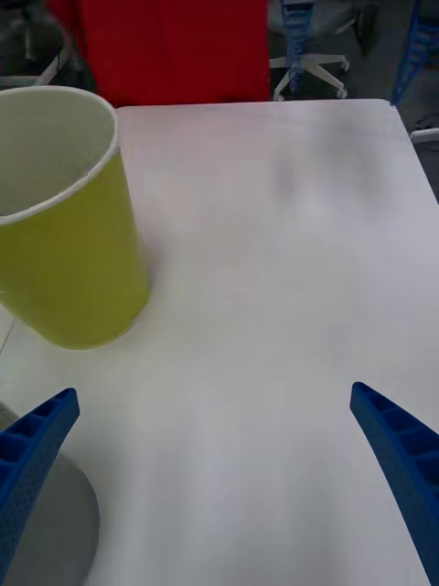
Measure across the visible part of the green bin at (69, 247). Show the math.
Actual span ≈ 28.5 cm
Edges: (74, 89), (74, 349)
Apparent span = 349 − 89 = 260 px
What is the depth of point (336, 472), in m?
0.34
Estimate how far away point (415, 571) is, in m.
0.30
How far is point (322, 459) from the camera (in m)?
0.35
